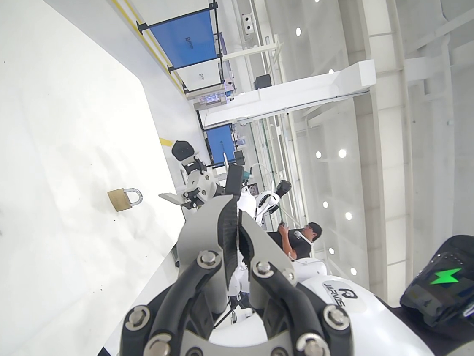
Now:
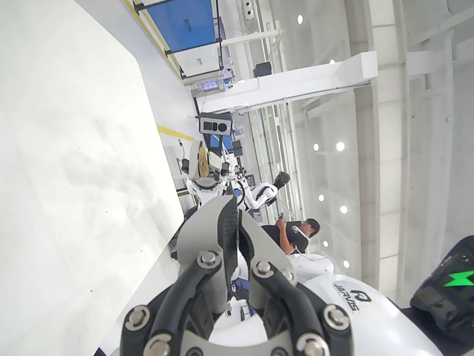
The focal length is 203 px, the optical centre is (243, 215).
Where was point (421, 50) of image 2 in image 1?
[418, 56]
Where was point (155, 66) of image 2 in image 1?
[159, 83]
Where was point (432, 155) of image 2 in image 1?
[434, 159]
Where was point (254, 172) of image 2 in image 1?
[257, 181]
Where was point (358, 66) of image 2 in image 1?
[356, 74]
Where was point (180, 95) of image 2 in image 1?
[183, 109]
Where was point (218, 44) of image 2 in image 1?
[219, 59]
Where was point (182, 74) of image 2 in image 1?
[185, 89]
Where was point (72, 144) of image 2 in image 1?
[85, 160]
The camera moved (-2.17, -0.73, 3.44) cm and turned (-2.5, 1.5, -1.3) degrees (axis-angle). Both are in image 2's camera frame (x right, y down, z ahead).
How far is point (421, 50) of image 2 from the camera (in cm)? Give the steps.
In image 1: (418, 56)
Lens distortion: too large to triangulate
Depth by eye ≈ 259.5 cm
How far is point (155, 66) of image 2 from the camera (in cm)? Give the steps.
In image 1: (159, 83)
Lens distortion: too large to triangulate
Depth by eye ≈ 295.4 cm
